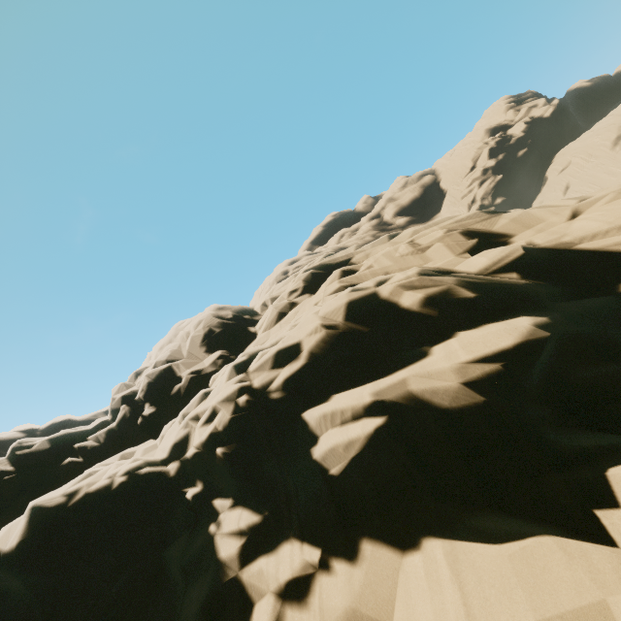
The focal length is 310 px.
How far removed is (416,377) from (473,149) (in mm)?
75663

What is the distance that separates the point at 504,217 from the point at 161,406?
1773 centimetres

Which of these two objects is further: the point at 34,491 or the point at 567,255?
the point at 34,491

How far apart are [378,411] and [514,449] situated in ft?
8.07

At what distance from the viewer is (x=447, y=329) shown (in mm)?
7594

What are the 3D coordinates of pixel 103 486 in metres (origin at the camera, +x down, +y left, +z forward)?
(5.53, 6.51, 9.75)

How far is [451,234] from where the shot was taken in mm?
12570

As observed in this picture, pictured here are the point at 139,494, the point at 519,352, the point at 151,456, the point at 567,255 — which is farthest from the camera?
the point at 151,456

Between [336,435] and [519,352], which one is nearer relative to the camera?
[519,352]

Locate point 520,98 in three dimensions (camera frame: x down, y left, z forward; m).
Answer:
(-48.31, -47.87, 70.75)

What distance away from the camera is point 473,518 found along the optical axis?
5.42m

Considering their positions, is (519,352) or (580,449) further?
(519,352)

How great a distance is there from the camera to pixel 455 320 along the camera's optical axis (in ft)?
24.9

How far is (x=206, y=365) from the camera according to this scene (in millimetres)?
16469

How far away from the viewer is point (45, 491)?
45.0ft

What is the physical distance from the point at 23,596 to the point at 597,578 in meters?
13.4

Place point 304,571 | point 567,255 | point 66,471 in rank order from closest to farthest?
1. point 304,571
2. point 567,255
3. point 66,471

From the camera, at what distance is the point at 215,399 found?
32.4ft

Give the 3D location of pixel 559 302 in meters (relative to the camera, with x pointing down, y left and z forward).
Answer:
(-0.21, -6.25, 7.79)

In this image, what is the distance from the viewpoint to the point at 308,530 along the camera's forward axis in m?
7.08

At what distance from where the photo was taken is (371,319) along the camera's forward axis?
8594mm

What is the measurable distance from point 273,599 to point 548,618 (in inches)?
195

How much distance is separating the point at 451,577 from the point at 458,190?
71.8 metres
